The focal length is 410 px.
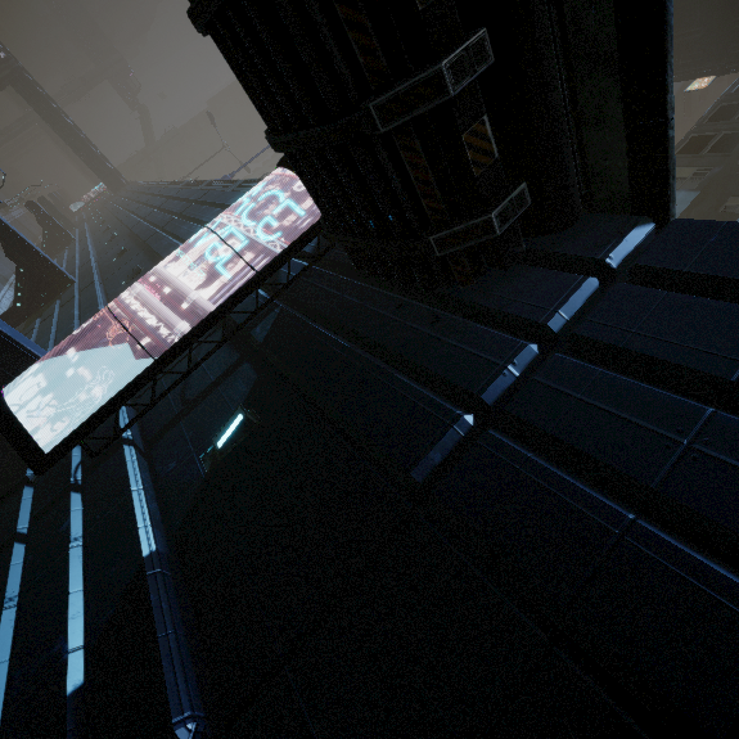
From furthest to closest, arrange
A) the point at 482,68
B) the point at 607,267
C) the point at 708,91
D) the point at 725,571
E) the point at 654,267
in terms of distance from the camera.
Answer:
the point at 708,91, the point at 607,267, the point at 654,267, the point at 482,68, the point at 725,571

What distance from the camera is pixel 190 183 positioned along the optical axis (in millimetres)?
26305

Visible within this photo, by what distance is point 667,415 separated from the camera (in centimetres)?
277

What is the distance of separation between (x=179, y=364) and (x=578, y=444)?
23.1ft

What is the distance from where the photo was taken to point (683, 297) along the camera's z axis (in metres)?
3.29

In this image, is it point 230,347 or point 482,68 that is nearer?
point 482,68

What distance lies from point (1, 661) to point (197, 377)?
4.07m

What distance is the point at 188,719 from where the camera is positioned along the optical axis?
10.2 feet

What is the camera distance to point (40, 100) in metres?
41.2

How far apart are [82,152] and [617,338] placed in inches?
2227

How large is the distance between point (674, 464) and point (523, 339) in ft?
5.50

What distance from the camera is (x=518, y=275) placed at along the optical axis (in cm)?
444

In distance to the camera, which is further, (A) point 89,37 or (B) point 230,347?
(A) point 89,37

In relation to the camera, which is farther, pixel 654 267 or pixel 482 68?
pixel 654 267

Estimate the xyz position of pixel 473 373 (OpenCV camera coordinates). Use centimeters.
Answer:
(98, 3, 385)

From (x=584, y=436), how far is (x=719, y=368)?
100 centimetres

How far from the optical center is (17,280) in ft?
58.5

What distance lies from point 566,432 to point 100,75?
104 m

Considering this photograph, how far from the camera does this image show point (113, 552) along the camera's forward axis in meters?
4.71

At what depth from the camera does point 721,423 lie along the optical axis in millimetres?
2581

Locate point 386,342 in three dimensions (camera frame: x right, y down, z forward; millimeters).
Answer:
(198, -323, 4803)

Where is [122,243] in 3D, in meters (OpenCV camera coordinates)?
(-12.59, -6.46, 21.11)

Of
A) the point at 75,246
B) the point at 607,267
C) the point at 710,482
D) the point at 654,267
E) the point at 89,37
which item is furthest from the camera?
the point at 89,37
